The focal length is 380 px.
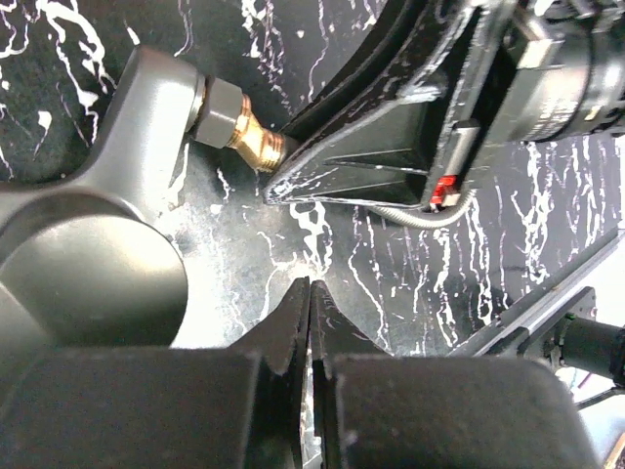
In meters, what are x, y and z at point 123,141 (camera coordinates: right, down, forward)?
(-0.071, -0.036, 0.142)

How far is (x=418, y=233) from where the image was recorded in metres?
0.323

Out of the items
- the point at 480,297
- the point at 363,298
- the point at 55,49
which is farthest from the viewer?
the point at 480,297

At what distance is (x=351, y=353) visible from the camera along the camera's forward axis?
79 mm

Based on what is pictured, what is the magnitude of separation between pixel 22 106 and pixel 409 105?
0.555 ft

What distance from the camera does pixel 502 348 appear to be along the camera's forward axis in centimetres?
40.7

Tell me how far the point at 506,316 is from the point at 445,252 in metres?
0.138

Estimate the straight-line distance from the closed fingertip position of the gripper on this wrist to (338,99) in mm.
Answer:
90

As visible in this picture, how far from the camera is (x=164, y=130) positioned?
148 mm

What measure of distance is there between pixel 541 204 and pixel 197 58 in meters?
0.409

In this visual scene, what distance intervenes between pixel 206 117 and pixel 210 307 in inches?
4.47

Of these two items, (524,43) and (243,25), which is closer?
(524,43)

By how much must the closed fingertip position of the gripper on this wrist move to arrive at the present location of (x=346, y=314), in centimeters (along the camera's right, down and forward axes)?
(2.6, 3.7, 13.5)

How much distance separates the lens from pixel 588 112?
0.157m

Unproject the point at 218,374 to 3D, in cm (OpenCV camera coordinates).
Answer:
(-0.8, 1.2, 3.3)

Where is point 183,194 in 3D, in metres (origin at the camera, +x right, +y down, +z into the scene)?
(-0.072, -0.024, 0.210)

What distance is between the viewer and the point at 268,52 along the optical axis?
0.232 metres

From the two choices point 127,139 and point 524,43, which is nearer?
point 524,43

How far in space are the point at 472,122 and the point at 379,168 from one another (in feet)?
0.144

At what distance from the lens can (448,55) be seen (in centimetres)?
13.6

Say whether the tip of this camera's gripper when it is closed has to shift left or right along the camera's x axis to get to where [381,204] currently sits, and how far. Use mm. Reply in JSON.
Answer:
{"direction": "right", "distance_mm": 36}

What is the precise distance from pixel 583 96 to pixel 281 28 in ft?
0.558

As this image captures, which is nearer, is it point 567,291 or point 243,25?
point 243,25

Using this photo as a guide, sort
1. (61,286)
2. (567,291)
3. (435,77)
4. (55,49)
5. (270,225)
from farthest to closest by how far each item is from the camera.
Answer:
(567,291), (270,225), (55,49), (435,77), (61,286)

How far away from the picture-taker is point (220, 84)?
0.519 feet

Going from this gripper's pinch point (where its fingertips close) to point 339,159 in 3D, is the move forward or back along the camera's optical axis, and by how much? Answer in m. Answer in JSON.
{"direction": "forward", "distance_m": 0.029}

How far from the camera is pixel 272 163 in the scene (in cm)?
18.2
